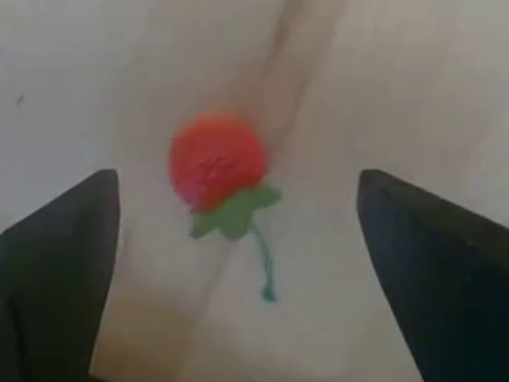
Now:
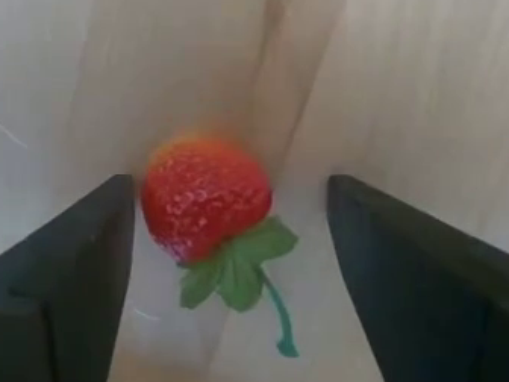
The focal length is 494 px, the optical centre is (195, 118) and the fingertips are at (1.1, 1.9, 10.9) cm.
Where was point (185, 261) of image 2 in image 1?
[196, 204]
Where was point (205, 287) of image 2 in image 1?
[207, 226]
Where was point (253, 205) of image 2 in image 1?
[252, 169]
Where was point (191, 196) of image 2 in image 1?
[205, 156]
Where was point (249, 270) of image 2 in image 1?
[242, 217]
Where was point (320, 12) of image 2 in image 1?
[318, 31]
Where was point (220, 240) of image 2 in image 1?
[224, 191]
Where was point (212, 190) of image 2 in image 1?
[222, 153]
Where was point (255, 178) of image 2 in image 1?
[255, 148]
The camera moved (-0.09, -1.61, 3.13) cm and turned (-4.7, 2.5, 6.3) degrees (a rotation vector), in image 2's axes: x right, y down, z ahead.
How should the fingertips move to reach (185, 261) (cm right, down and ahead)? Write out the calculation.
In image 1: (196, 204)
Lens distortion: small
Corrected for the turn = (196, 204) rotated by (4.7, -2.5, -6.3) degrees = (182, 163)
Shift in y = 163 - 261 = -98 px
Pixels from centre = 163 - 118 = 45 px
Depth = (focal length · move down - pixels from centre · move ahead) / shift = (494 · (-1.61) - 45 · 3.13) / (-98) = (-795.34 - 140.85) / (-98) = -936.19 / (-98) = 9.6 cm
Right of the camera = (x - centre x) · depth / focal length = (185 - 195) · 9.6 / 494 = -0.2 cm
Down from the camera = (y - centre y) · depth / focal length = (261 - 118) · 9.6 / 494 = 2.8 cm
Offset = (right, down, depth) - fingertips = (-0.2, 2.8, 9.6) - (1.1, 1.9, 10.9) = (-1.3, 0.9, -1.3) cm
Would the fingertips close on that exact spot? yes
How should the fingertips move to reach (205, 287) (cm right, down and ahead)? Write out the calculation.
In image 1: (207, 226)
Lens distortion: small
Corrected for the turn = (207, 226) rotated by (4.7, -2.5, -6.3) degrees = (195, 183)
Shift in y = 183 - 287 = -104 px
Pixels from centre = 183 - 118 = 65 px
Depth = (focal length · move down - pixels from centre · move ahead) / shift = (494 · (-1.61) - 65 · 3.13) / (-104) = (-795.34 - 203.45) / (-104) = -998.79 / (-104) = 9.6 cm
Right of the camera = (x - centre x) · depth / focal length = (205 - 195) · 9.6 / 494 = 0.2 cm
Down from the camera = (y - centre y) · depth / focal length = (287 - 118) · 9.6 / 494 = 3.3 cm
Offset = (right, down, depth) - fingertips = (0.2, 3.3, 9.6) - (1.1, 1.9, 10.9) = (-0.9, 1.4, -1.3) cm
Would the fingertips close on that exact spot? yes
